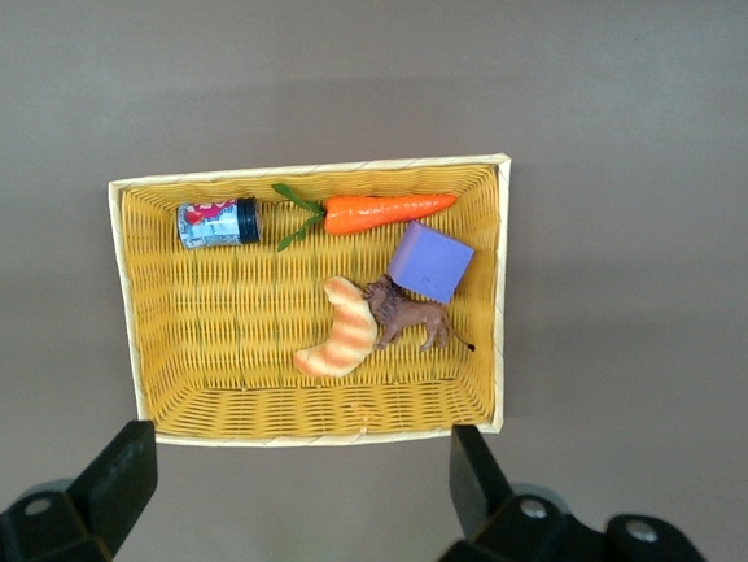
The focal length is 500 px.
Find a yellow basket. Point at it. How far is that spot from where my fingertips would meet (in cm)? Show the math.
Where the fingertips would meet: pixel (308, 435), depth ≈ 16.4 cm
Yellow basket: pixel (218, 316), depth ≈ 56.9 cm
Forward = object depth − fingertip depth = 56.9 − 16.4 = 40.5 cm
Right of the fingertips ≈ -12.9 cm
Down from the fingertips ≈ 1.2 cm
Distance = √(forward² + right² + down²) = √(40.5² + (-12.9)² + 1.2²) = 42.5 cm
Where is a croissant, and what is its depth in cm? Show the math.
Location: (354, 331)
Opposite edges: (323, 375), (359, 289)
Apparent size = √((359 − 323)² + (375 − 289)²) = 93 px
Actual size ≈ 10.4 cm
Distance = focal length × actual size / apparent size = 500 × 10.4 / 93 = 55.9 cm
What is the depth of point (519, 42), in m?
0.518
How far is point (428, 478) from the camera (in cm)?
59.9
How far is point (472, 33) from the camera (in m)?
0.518
